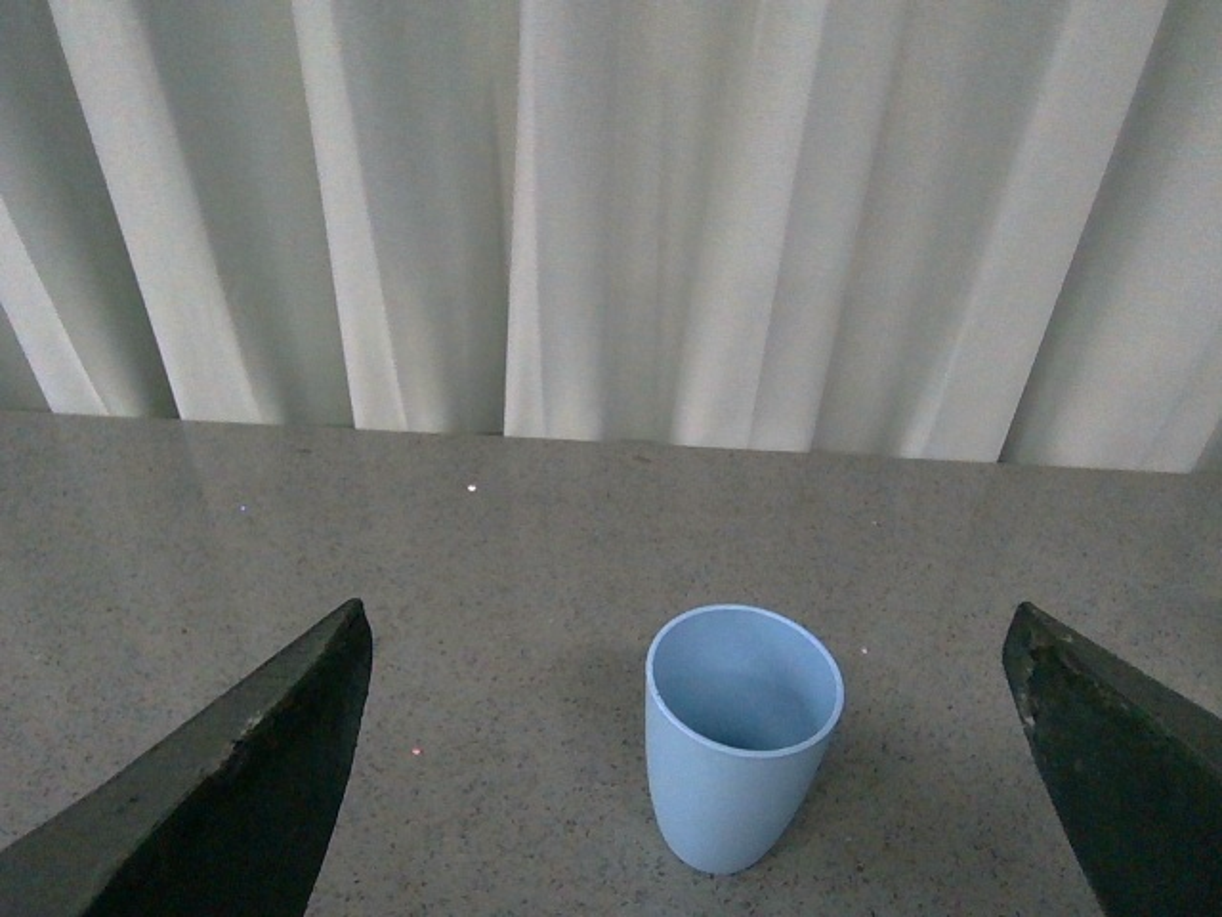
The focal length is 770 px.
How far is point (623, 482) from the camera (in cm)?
61.9
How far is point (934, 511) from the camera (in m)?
0.60
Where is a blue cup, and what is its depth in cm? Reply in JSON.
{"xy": [745, 692], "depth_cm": 36.2}
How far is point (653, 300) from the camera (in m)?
0.62
